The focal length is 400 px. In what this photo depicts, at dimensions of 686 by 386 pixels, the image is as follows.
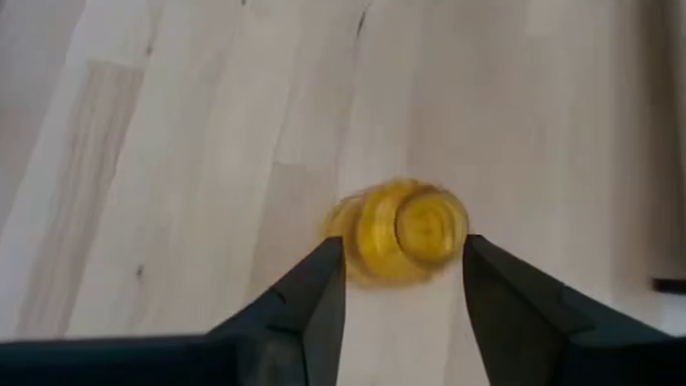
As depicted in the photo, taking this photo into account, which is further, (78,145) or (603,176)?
(603,176)

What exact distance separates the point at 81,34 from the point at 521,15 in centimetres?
33.8

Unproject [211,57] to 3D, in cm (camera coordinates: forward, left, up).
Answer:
(28.1, 9.0, 9.3)

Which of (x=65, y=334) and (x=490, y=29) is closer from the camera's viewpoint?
(x=65, y=334)

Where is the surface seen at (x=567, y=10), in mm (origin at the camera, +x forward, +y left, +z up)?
(354, -206, 167)

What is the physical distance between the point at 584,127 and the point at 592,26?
0.10m

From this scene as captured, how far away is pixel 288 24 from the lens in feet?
0.97

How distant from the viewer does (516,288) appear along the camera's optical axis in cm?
7.4

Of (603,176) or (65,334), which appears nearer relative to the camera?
(65,334)

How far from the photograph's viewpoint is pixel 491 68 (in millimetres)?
325

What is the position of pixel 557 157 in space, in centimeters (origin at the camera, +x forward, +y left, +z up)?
(32.3, -17.8, 3.0)

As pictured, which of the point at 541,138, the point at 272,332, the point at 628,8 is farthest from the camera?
the point at 628,8

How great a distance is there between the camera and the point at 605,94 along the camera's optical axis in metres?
0.34

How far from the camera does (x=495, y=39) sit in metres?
0.33

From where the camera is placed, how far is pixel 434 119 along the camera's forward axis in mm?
306

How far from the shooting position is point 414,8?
0.32 meters

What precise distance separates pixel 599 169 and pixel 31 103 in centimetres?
41.5

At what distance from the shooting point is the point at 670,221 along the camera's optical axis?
334mm

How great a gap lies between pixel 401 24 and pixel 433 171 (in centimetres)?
12.1

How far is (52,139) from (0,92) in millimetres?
41

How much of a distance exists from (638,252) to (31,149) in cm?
44.5

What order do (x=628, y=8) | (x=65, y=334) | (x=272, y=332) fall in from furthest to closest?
(x=628, y=8) → (x=65, y=334) → (x=272, y=332)

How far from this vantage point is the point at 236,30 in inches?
11.34
